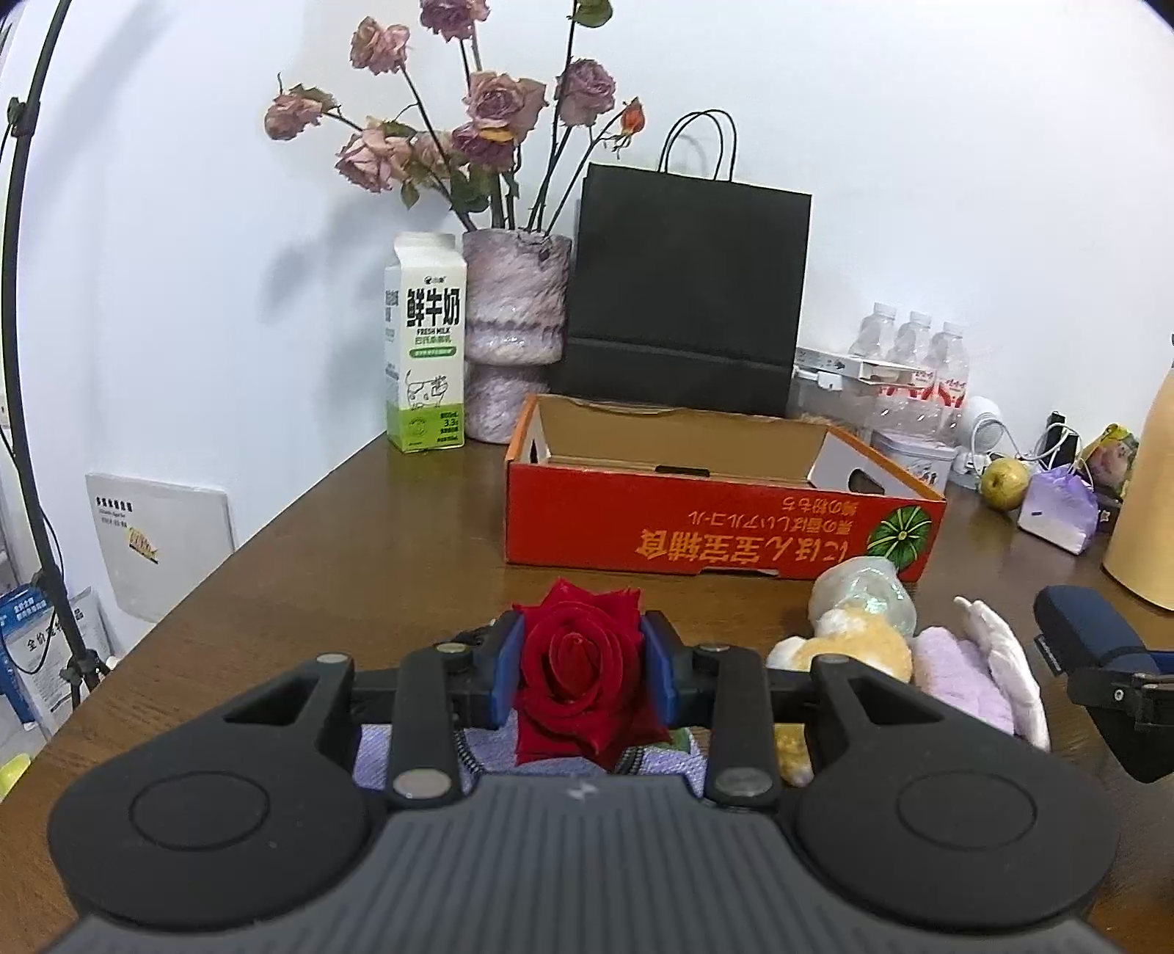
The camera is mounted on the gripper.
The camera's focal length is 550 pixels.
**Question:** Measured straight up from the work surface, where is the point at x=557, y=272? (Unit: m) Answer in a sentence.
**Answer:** Relative to the work surface, the height of the point at x=557, y=272 is 0.195 m.

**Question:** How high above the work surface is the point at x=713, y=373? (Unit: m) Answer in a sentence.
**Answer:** Relative to the work surface, the height of the point at x=713, y=373 is 0.103 m.

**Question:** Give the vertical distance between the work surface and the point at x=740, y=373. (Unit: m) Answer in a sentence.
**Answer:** The point at x=740, y=373 is 0.107 m above the work surface.

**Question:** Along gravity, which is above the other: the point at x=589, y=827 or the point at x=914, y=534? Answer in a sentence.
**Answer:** Of the point at x=589, y=827 and the point at x=914, y=534, the point at x=589, y=827 is higher.

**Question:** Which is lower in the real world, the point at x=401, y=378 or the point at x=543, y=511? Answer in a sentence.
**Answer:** The one that's lower is the point at x=543, y=511.

